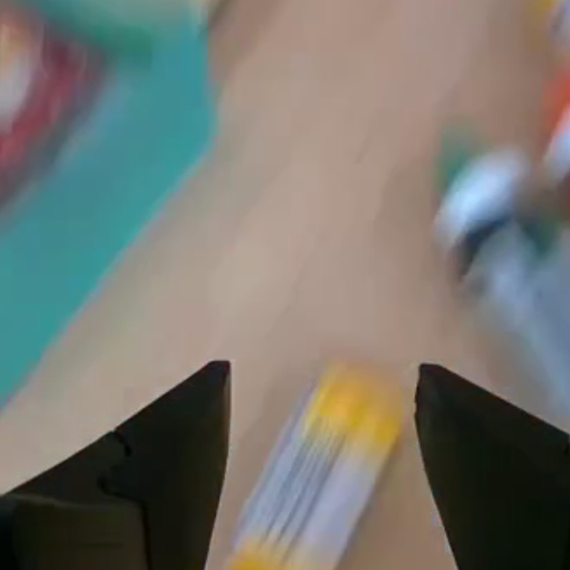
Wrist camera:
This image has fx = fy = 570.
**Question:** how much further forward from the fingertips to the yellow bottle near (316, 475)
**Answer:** 50 mm ahead.

